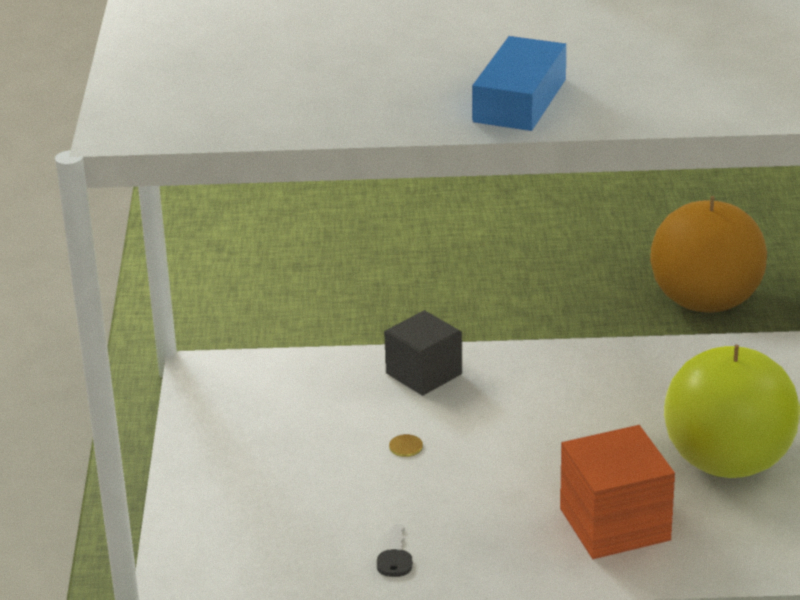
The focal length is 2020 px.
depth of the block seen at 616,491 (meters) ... 1.075
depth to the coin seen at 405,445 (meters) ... 1.183
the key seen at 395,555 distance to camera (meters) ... 1.098
